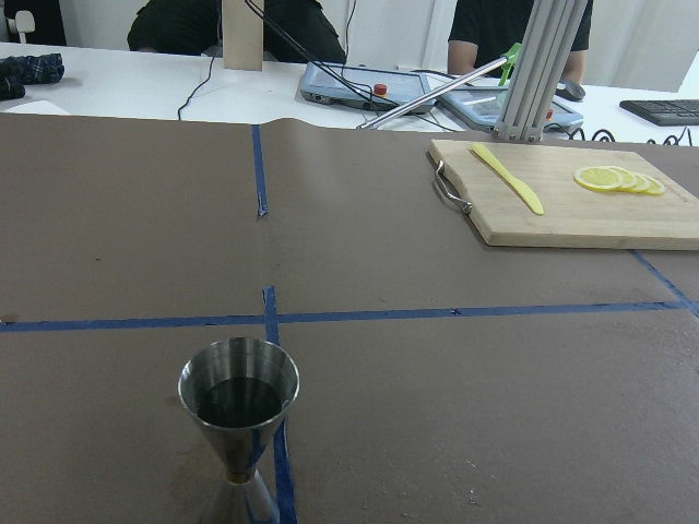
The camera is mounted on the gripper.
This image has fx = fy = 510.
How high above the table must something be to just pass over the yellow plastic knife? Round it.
3 cm

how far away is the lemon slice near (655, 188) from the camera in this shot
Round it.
65 cm

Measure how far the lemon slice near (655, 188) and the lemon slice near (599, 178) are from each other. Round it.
8 cm

